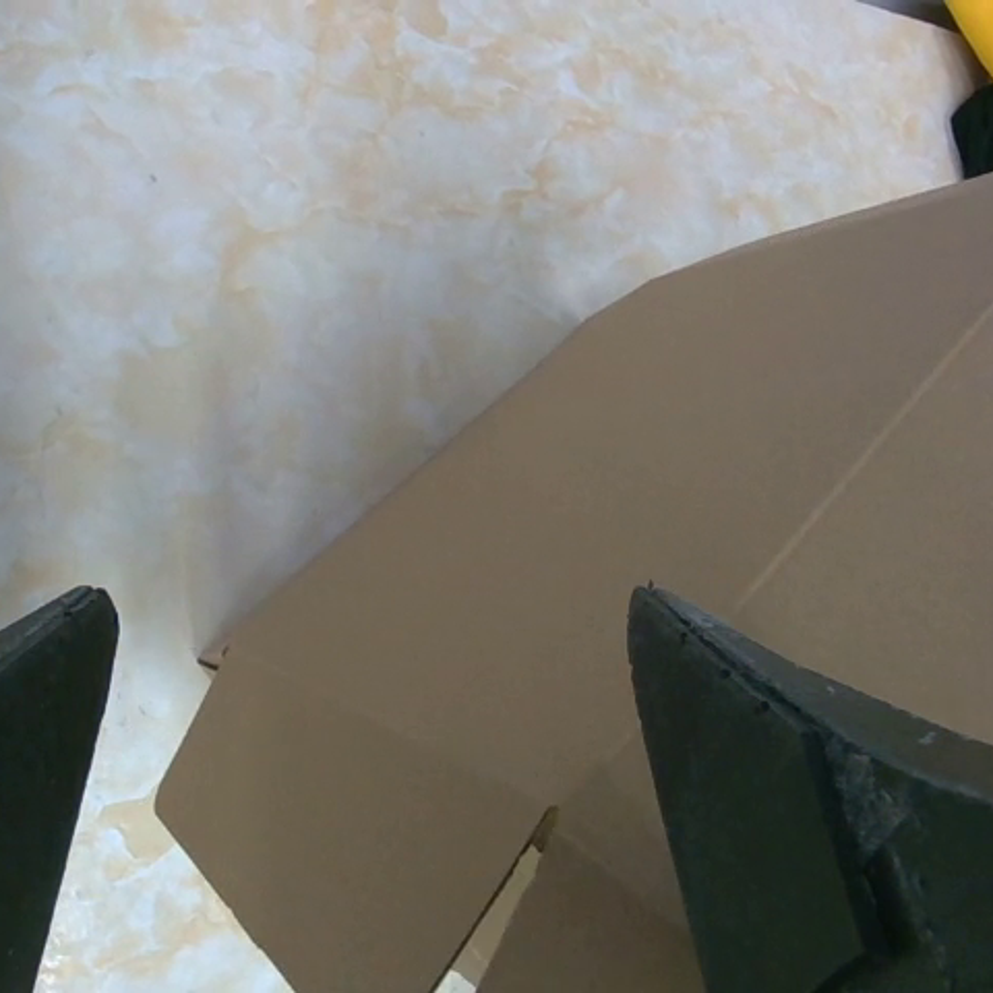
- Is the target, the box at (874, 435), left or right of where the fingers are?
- Right.
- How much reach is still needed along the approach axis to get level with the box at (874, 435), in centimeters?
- 5.2 centimeters.
